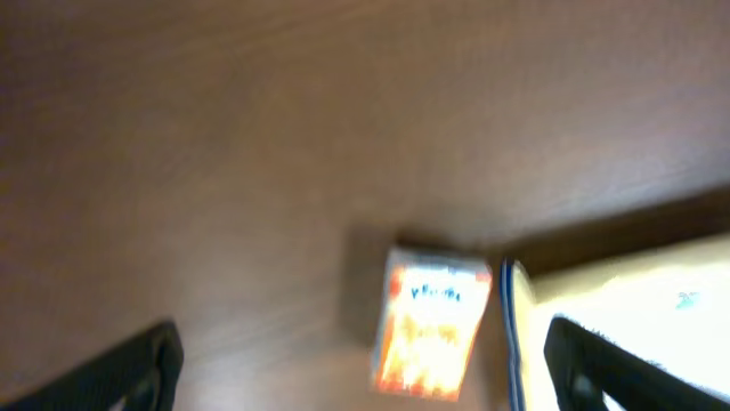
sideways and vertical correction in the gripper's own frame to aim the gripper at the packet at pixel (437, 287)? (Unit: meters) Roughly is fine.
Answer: 0.04 meters to the right, 0.05 meters down
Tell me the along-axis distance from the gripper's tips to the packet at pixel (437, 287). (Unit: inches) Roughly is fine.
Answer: 3 inches
